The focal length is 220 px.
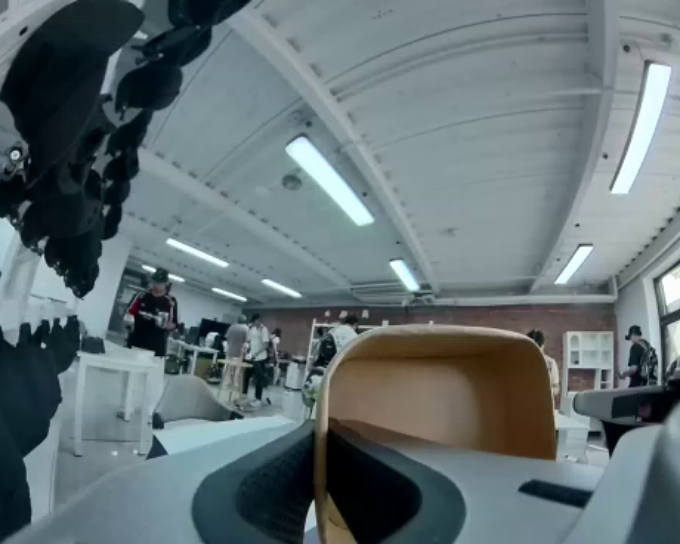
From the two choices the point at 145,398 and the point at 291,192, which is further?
the point at 291,192

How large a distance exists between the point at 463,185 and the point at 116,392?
4.230 metres

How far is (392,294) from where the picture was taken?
15.705 feet

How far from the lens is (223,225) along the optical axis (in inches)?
132.63

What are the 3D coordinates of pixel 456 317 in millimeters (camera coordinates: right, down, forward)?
(2443, 878, 4420)

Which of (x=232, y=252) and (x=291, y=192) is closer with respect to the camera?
(x=291, y=192)

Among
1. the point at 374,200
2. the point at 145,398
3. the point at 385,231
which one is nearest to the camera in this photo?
the point at 145,398

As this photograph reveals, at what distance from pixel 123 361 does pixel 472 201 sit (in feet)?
11.592

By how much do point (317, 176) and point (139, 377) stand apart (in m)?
2.712

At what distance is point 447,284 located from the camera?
4500 mm

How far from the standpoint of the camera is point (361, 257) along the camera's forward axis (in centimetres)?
402.7

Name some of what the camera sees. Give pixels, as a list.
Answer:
- container [454, 411]

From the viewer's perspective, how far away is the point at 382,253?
3.771m

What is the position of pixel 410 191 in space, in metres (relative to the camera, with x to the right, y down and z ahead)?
(0.767, -0.887, 2.419)

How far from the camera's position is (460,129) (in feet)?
5.387

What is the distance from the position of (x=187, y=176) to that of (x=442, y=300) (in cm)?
485.6

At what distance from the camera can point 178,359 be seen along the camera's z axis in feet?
13.253

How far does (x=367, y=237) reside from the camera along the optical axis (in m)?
3.383
